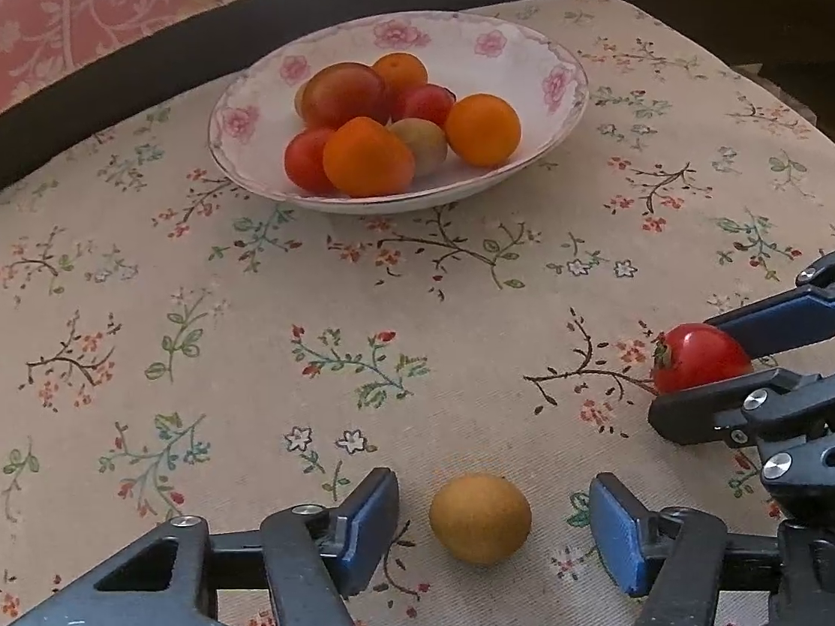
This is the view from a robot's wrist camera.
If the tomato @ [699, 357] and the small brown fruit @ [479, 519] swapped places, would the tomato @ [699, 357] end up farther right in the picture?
No.
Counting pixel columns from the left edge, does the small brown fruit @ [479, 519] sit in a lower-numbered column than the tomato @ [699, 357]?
Yes.
